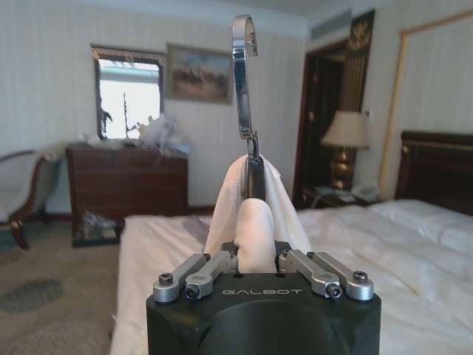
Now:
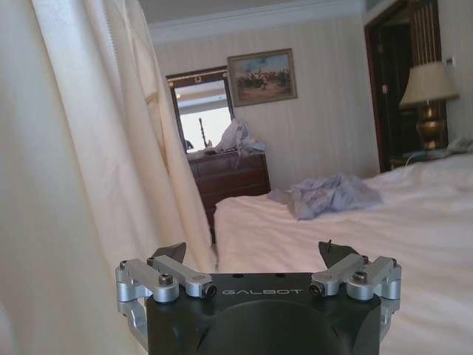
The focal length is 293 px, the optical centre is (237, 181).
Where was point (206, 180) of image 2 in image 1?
[119, 173]
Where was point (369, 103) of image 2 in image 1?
[295, 126]
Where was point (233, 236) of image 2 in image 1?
[139, 290]
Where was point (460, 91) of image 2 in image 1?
[371, 144]
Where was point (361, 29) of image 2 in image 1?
[302, 54]
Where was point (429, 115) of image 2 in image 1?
[343, 158]
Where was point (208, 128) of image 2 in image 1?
[131, 115]
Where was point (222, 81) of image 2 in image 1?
[156, 66]
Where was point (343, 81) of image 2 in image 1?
[277, 99]
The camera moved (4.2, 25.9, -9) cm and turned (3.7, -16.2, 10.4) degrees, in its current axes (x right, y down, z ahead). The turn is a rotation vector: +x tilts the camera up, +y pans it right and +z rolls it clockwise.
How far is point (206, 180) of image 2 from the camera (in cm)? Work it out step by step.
Match in image 1: (119, 173)
Lens distortion: small
Without the rotation = (119, 173) rotated by (-3.7, 16.2, -10.4) degrees = (209, 205)
Disparity in y = 205 - 180 = 25 px
Pixels from centre = 205 - 181 = 24 px
Depth = (focal length * move down - pixels from centre * move ahead) / disparity = (293 * 25.9 - 24 * (-9)) / 25 = (7588.7 - (-216)) / 25 = 7804.7 / 25 = 312.2 cm
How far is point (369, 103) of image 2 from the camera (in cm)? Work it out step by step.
Match in image 1: (295, 126)
Lens distortion: small
Without the rotation = (295, 126) rotated by (-3.7, 16.2, -10.4) degrees = (376, 123)
Disparity in y = 123 - 103 = 20 px
Pixels from centre = 123 - 181 = -58 px
Depth = (focal length * move down - pixels from centre * move ahead) / disparity = (293 * 25.9 - (-58) * (-9)) / 20 = (7588.7 - 522) / 20 = 7066.7 / 20 = 353.3 cm
